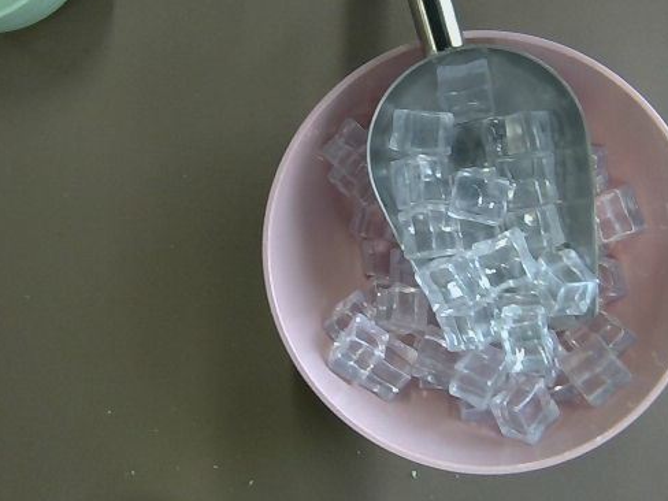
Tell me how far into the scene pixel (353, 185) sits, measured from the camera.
33.4 cm
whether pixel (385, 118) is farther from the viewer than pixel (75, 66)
no
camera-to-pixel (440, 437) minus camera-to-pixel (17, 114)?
-10.8 cm
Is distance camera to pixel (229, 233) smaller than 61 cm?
yes
